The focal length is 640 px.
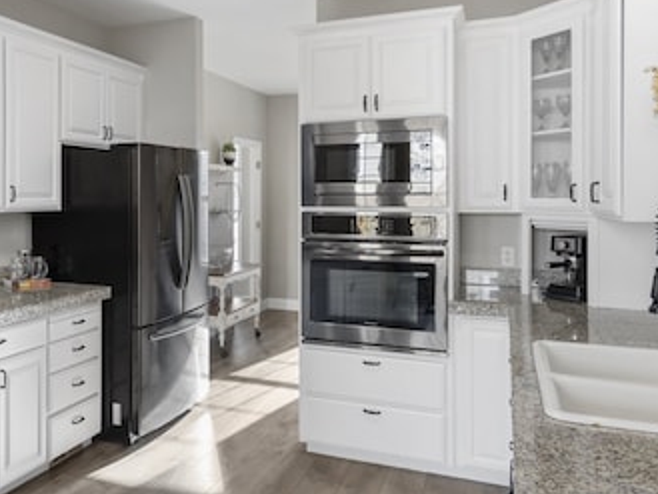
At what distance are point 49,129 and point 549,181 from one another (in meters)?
2.68

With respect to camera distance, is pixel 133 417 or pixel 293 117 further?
pixel 293 117

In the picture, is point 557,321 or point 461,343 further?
point 461,343

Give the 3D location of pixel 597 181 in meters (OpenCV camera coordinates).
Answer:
(1.04, -0.27, 2.79)

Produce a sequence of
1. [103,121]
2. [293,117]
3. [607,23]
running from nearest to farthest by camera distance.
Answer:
1. [607,23]
2. [103,121]
3. [293,117]

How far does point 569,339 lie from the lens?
2412 mm

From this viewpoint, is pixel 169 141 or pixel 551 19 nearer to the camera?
pixel 551 19

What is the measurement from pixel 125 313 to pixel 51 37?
5.34 feet

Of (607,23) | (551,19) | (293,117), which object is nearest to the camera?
(607,23)

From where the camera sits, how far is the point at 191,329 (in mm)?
4070

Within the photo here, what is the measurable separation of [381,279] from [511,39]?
1.41m

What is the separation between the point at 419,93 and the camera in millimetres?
3486

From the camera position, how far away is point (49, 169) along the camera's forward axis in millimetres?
3498

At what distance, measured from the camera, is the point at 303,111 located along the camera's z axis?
3.63 m

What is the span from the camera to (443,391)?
3.42 meters

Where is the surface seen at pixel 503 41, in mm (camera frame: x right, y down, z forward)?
(876, -1073, 3543)

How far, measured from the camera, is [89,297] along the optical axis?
3341mm

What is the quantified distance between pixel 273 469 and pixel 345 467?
39 centimetres

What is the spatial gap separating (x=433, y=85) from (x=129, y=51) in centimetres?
236

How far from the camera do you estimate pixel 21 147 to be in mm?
3276

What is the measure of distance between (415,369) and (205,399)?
5.75ft

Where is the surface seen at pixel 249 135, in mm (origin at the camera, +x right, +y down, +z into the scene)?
(-994, -1368, 7788)

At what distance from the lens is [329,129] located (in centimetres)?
359
